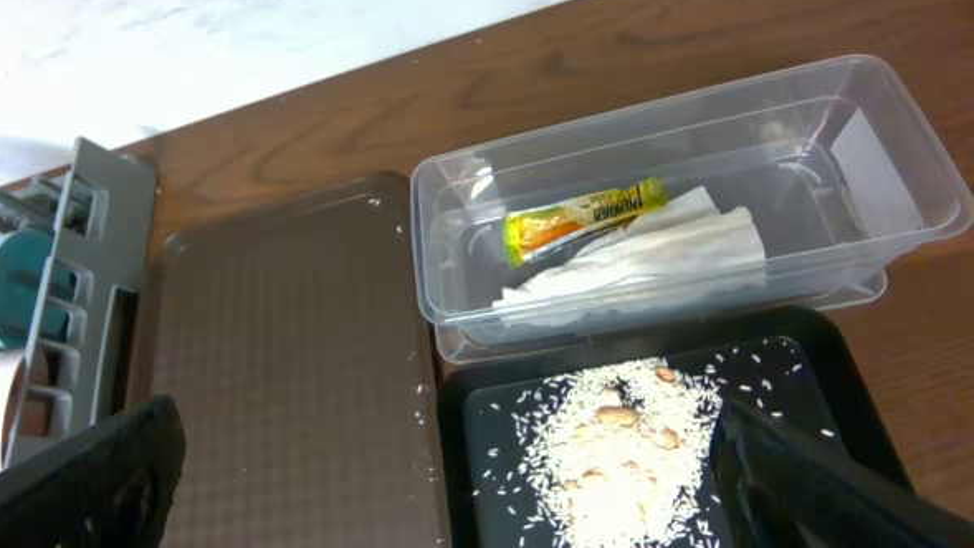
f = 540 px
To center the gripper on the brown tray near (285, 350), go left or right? left
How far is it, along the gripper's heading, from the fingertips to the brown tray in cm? 33.2 cm
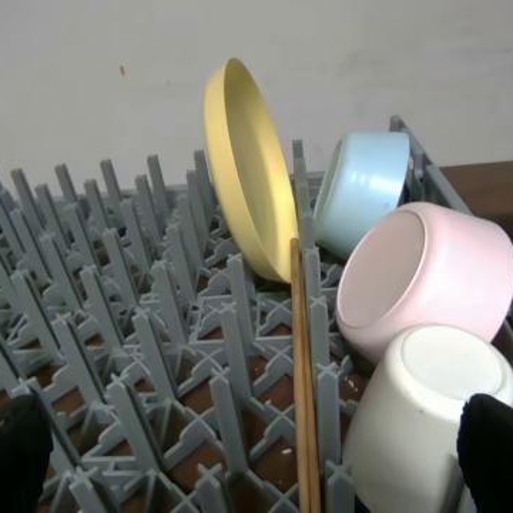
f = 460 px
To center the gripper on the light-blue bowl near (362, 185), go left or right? right
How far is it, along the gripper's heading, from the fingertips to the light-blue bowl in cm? 25.5 cm
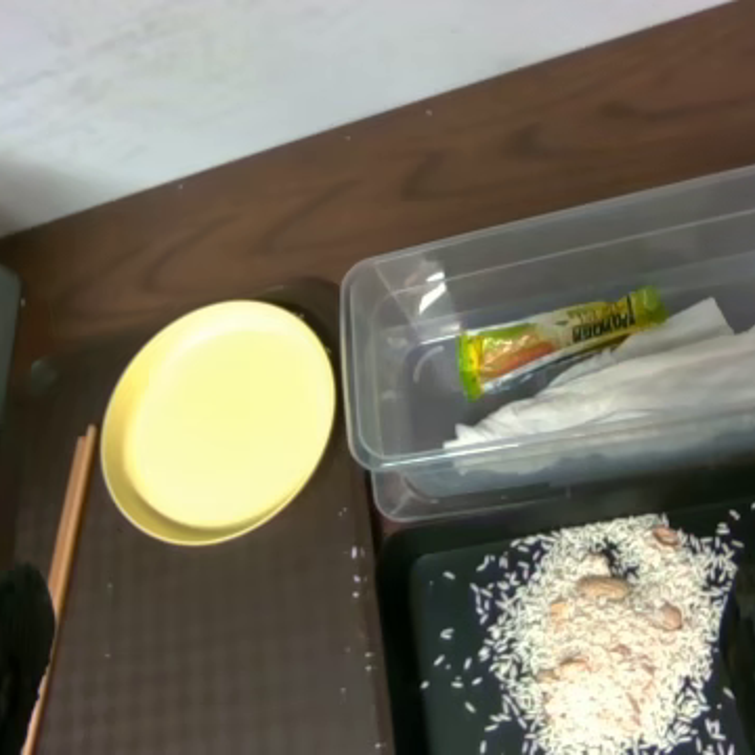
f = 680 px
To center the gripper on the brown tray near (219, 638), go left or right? left
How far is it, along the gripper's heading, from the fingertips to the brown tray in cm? 25.7 cm
